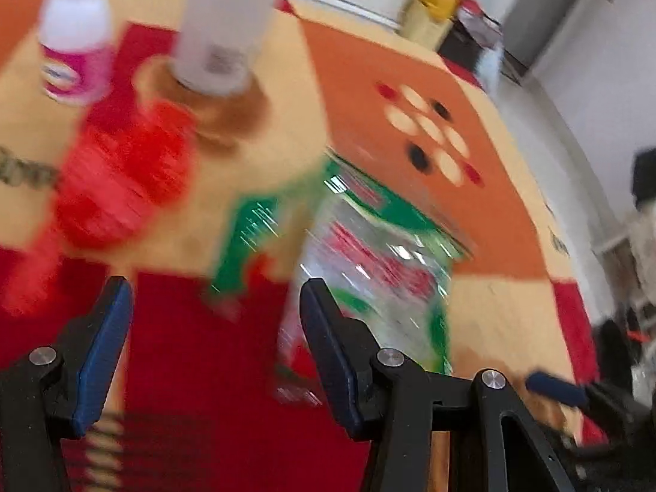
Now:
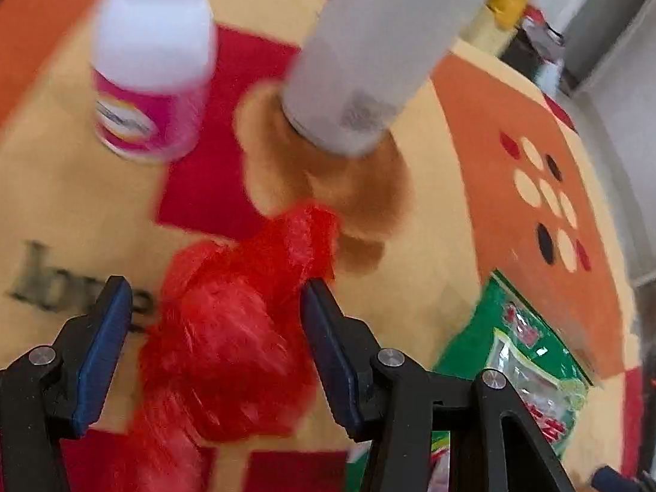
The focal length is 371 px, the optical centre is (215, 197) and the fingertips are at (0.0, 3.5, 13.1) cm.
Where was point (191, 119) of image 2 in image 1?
[100, 72]
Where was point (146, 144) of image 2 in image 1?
[73, 89]
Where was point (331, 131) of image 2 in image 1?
[200, 77]
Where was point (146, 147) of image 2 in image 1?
[73, 91]
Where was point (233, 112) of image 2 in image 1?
[133, 73]
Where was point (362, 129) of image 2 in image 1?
[224, 73]
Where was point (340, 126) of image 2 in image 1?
[207, 73]
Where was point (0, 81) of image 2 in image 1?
out of view
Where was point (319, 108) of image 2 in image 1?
[190, 62]
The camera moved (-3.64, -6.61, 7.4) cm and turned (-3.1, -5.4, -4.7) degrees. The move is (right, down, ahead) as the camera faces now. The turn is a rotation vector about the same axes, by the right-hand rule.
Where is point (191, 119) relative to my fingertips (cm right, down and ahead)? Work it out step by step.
In image 1: (100, 72)
Lens distortion: too large to triangulate
Depth ≈ 14.6 cm
Right of the camera = (x - centre x) * depth / focal length = (191 - 215) * 14.6 / 371 = -0.9 cm
Down from the camera = (y - centre y) * depth / focal length = (119 - 197) * 14.6 / 371 = -3.1 cm
From the fingertips = (right, down, depth) - fingertips = (-0.9, -3.1, 14.6) - (0.0, 3.5, 13.1) = (-0.9, -6.6, 1.5) cm
If I closed now, would that point be between the fingertips? no
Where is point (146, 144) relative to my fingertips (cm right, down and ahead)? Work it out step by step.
In image 1: (73, 89)
Lens distortion: too large to triangulate
Depth ≈ 14.6 cm
Right of the camera = (x - centre x) * depth / focal length = (146 - 215) * 14.6 / 371 = -2.7 cm
Down from the camera = (y - centre y) * depth / focal length = (144 - 197) * 14.6 / 371 = -2.1 cm
From the fingertips = (right, down, depth) - fingertips = (-2.7, -2.1, 14.6) - (0.0, 3.5, 13.1) = (-2.7, -5.6, 1.5) cm
If I closed now, would that point be between the fingertips? no
